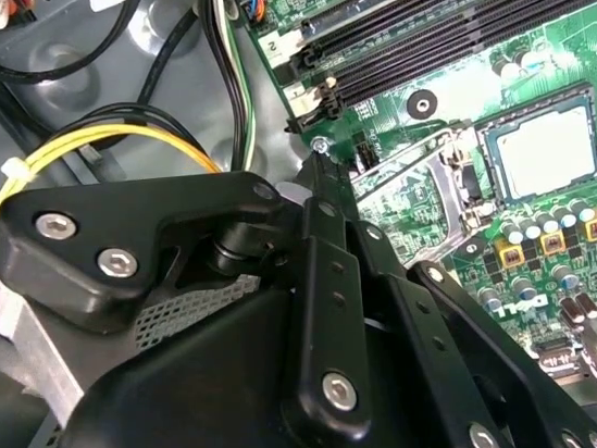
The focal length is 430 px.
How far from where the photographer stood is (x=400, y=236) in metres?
0.203

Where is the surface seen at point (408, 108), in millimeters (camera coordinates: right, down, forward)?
(44, -46, 169)

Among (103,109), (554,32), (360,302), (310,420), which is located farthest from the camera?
(554,32)

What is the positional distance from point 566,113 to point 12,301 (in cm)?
18.3

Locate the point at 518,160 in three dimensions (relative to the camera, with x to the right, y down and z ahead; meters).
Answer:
(0.089, -0.026, 0.173)

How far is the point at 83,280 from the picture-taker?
0.217 feet

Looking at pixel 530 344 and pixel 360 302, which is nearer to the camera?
pixel 360 302

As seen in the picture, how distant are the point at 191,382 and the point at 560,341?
0.767 feet

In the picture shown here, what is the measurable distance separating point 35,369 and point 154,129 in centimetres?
8.0

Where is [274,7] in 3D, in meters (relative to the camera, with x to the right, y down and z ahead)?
(-0.009, -0.078, 0.151)

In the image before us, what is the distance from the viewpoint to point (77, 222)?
0.075 meters

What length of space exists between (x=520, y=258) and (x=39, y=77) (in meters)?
0.198

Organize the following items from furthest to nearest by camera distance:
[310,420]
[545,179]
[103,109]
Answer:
[545,179] → [103,109] → [310,420]

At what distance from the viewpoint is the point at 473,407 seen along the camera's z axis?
0.246ft

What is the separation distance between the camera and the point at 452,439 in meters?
0.066

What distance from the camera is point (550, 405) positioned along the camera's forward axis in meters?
0.088

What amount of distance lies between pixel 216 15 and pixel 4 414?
0.153 meters

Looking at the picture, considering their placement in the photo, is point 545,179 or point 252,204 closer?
point 252,204

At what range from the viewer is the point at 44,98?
0.604 feet

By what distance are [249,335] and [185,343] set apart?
0.012m

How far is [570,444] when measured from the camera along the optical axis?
0.262ft

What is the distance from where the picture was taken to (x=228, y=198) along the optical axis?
105mm

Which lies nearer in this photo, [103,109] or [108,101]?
[103,109]
